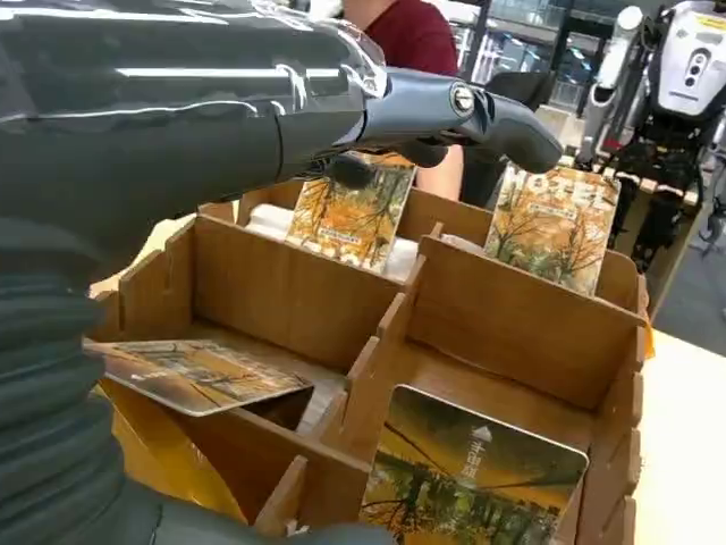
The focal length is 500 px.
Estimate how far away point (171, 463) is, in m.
0.143
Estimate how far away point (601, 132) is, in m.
1.915
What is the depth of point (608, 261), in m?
0.229
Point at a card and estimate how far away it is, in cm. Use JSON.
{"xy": [473, 481], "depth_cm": 13.1}
